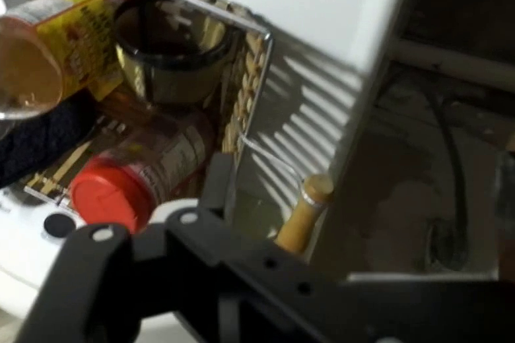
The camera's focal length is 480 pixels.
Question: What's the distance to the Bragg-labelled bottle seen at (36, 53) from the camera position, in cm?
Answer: 32.5 centimetres

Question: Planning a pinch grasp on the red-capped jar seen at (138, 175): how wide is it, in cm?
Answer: 6.3 centimetres

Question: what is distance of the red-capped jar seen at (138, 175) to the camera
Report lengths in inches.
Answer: 14.9 inches

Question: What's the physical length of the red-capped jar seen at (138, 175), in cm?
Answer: 13.5 centimetres

